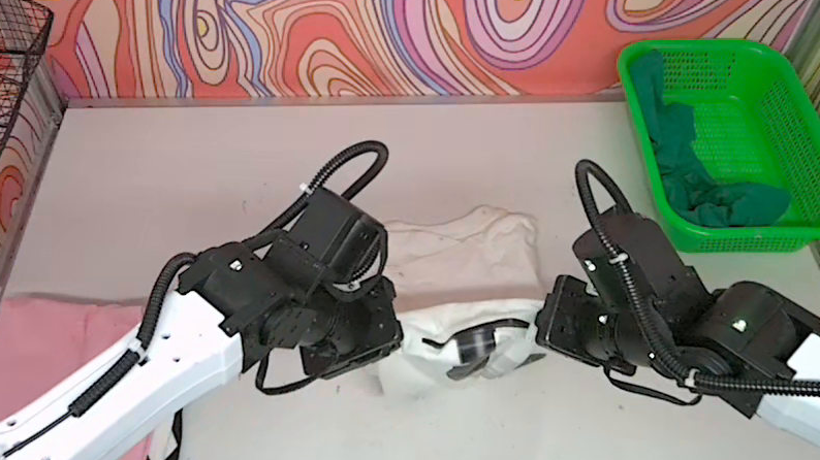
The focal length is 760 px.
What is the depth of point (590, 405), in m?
0.91
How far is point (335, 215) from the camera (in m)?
0.59
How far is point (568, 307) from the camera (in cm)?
68.0
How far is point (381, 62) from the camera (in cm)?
123.6
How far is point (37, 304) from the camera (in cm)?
94.6
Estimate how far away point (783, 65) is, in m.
1.19
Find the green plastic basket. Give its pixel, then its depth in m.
(718, 127), 1.215 m
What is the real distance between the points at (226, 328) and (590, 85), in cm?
92.4
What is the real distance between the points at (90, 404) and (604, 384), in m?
0.41
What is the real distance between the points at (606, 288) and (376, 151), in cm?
21.8
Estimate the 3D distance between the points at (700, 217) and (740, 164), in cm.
21.5
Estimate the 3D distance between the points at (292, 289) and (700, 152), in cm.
84.8
